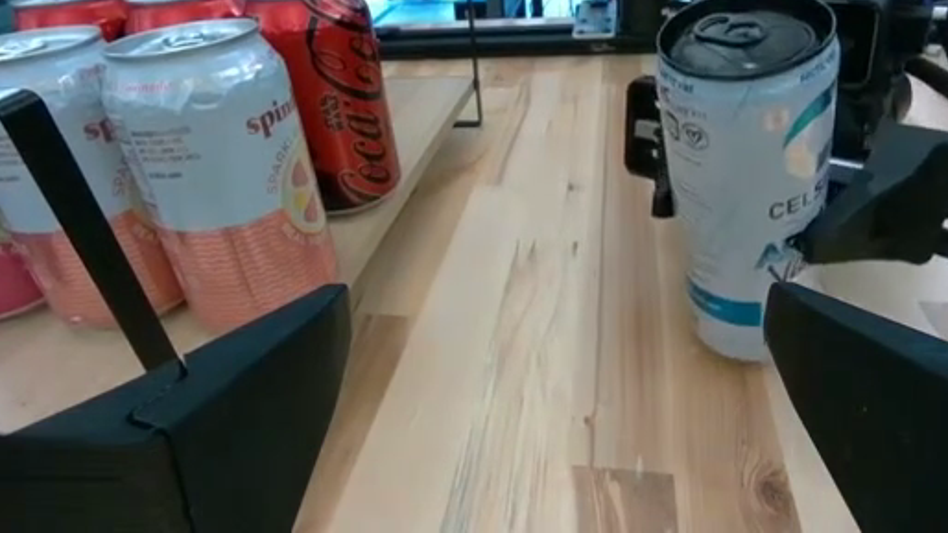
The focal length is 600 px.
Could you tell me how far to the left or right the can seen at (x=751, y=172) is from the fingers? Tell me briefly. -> About 7.9 cm right.
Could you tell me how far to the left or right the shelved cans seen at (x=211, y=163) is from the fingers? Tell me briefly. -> About 12.0 cm left.
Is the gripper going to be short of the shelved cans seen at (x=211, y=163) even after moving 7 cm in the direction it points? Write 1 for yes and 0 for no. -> 1
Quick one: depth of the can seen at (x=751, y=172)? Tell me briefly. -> I'd say 21.5 cm.
